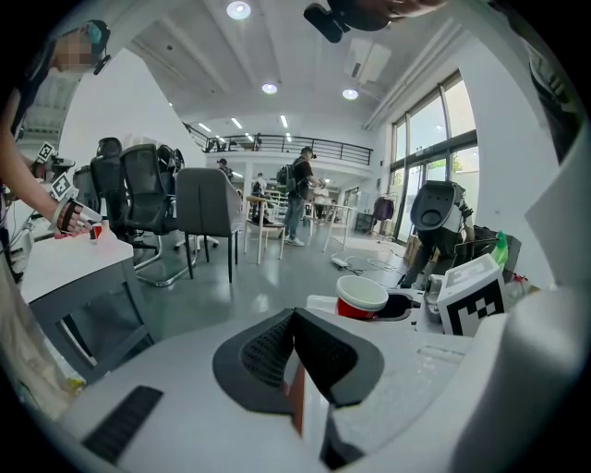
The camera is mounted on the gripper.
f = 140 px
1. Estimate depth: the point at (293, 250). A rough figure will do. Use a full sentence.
In this image, the depth of the point at (293, 250) is roughly 2.01 meters.
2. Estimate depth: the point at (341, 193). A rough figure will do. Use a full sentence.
In this image, the depth of the point at (341, 193) is roughly 6.20 meters.
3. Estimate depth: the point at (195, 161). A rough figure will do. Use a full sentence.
In this image, the depth of the point at (195, 161) is roughly 3.32 meters.
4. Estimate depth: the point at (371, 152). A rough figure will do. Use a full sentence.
In this image, the depth of the point at (371, 152) is roughly 4.75 meters.
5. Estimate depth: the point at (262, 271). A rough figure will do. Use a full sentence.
In this image, the depth of the point at (262, 271) is roughly 1.31 meters.
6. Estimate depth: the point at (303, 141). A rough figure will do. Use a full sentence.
In this image, the depth of the point at (303, 141) is roughly 4.95 meters.
